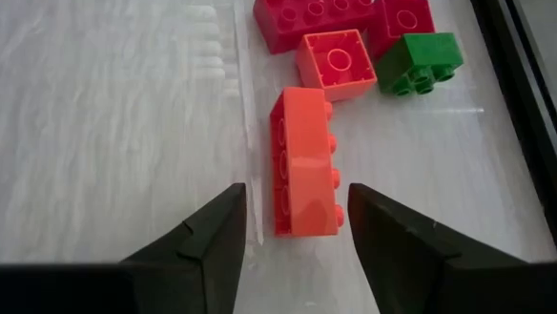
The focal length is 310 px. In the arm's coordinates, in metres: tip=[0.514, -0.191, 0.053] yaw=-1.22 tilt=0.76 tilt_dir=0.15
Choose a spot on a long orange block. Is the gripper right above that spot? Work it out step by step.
Long orange block: at (304, 167)
Spot straight below the gripper: (278, 213)
Offset right in the picture ≈ 0.009 m
Offset up in the picture ≈ 0.018 m
Picture right, in the arm's axes = (cos(yaw), sin(yaw)) = (cos(-1.22), sin(-1.22)) = (0.344, -0.939)
Picture up, in the arm's axes = (-sin(yaw), cos(yaw)) = (0.939, 0.344)
Move = offset right × picture right + offset up × picture up = 0.009 × (0.344, -0.939) + 0.018 × (0.939, 0.344) = (0.020, -0.002) m
Goal = tip + move = (0.514, -0.191) + (0.020, -0.002) = (0.534, -0.193) m
Length of the move = √(0.020² + (-0.002)²) = 0.02010 m
Lined up (within 0.02 m)? 0.02010 ≥ 0.02, so no
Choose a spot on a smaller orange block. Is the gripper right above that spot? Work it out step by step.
Smaller orange block: at (340, 63)
Spot straight below the gripper: (278, 213)
Offset right in the picture ≈ 0.034 m
Offset up in the picture ≈ 0.081 m
Picture right, in the arm's axes = (cos(yaw), sin(yaw)) = (cos(-1.22), sin(-1.22)) = (0.344, -0.939)
Picture up, in the arm's axes = (-sin(yaw), cos(yaw)) = (0.939, 0.344)
Move = offset right × picture right + offset up × picture up = 0.034 × (0.344, -0.939) + 0.081 × (0.939, 0.344) = (0.088, -0.004) m
Goal = tip + move = (0.514, -0.191) + (0.088, -0.004) = (0.602, -0.195) m
Length of the move = √(0.088² + (-0.004)²) = 0.088 m
Lined up (within 0.02 m)? 0.088 ≥ 0.02, so no
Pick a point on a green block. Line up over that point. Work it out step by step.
Green block: at (421, 63)
Spot straight below the gripper: (278, 213)
Offset right in the picture ≈ 0.073 m
Offset up in the picture ≈ 0.079 m
Picture right, in the arm's axes = (cos(yaw), sin(yaw)) = (cos(-1.22), sin(-1.22)) = (0.344, -0.939)
Picture up, in the arm's axes = (-sin(yaw), cos(yaw)) = (0.939, 0.344)
Move = offset right × picture right + offset up × picture up = 0.073 × (0.344, -0.939) + 0.079 × (0.939, 0.344) = (0.099, -0.041) m
Goal = tip + move = (0.514, -0.191) + (0.099, -0.041) = (0.613, -0.232) m
Length of the move = √(0.099² + (-0.041)²) = 0.107 m
Lined up to begin with (within 0.02 m)? 0.107 ≥ 0.02, so no
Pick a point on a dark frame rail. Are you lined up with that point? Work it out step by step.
Dark frame rail: at (524, 77)
Spot straight below the gripper: (278, 213)
Offset right in the picture ≈ 0.170 m
Offset up in the picture ≈ 0.097 m
Picture right, in the arm's axes = (cos(yaw), sin(yaw)) = (cos(-1.22), sin(-1.22)) = (0.344, -0.939)
Picture up, in the arm's axes = (-sin(yaw), cos(yaw)) = (0.939, 0.344)
Move = offset right × picture right + offset up × picture up = 0.170 × (0.344, -0.939) + 0.097 × (0.939, 0.344) = (0.150, -0.126) m
Goal = tip + move = (0.514, -0.191) + (0.150, -0.126) = (0.664, -0.317) m
Length of the move = √(0.150² + (-0.126)²) = 0.196 m
Lined up (within 0.02 m)? 0.196 ≥ 0.02, so no
